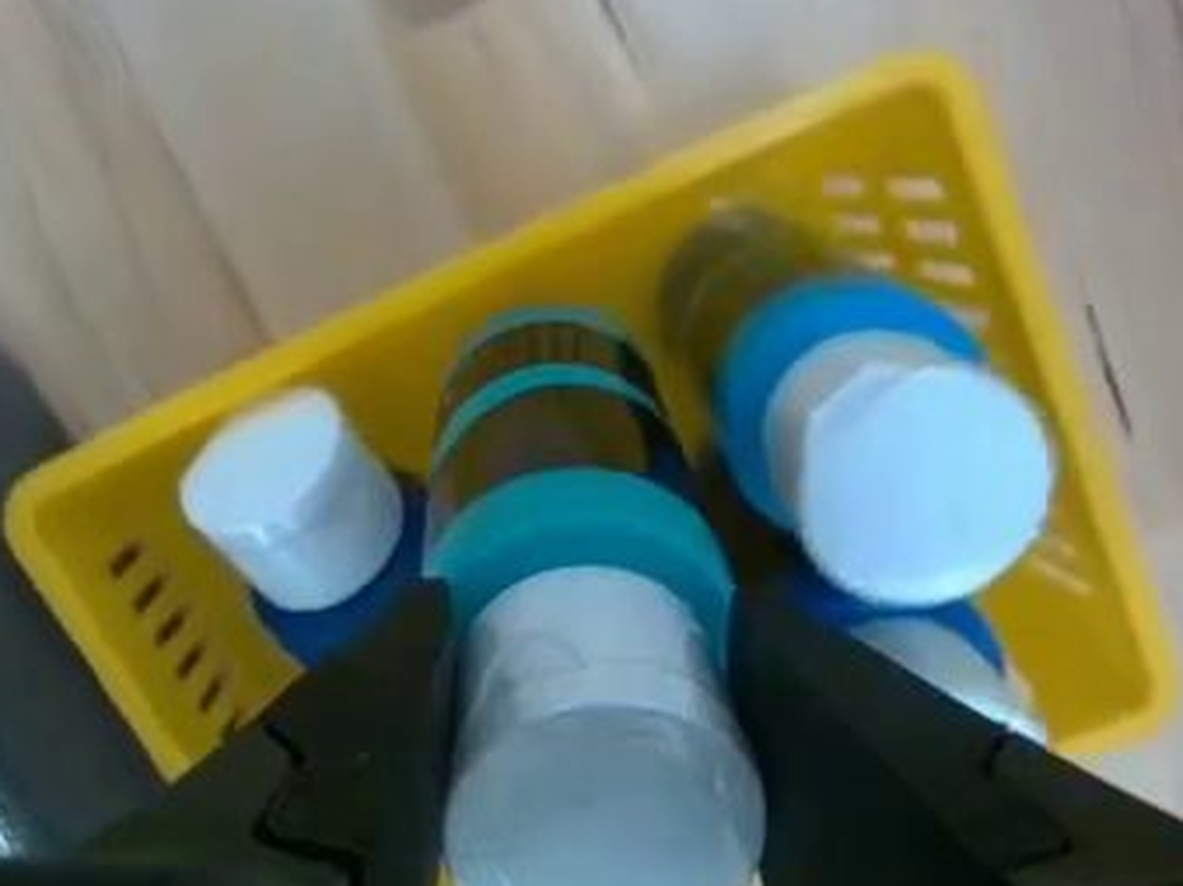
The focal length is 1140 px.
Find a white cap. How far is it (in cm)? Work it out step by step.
Location: (911, 450)
Edge pixels: (770, 407), (1033, 539)
Size in pixels = sqrt((1033 - 770)^2 + (539 - 407)^2) = 294 px
Physical size ≈ 3.1 cm
Distance = focal length * physical size / size in pixels = 1140 * 3.1 / 294 = 12.0 cm
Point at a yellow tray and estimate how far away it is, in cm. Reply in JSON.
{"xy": [180, 653], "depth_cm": 19.5}
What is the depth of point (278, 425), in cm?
16.3
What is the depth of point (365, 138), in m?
0.211
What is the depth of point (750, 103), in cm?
20.7
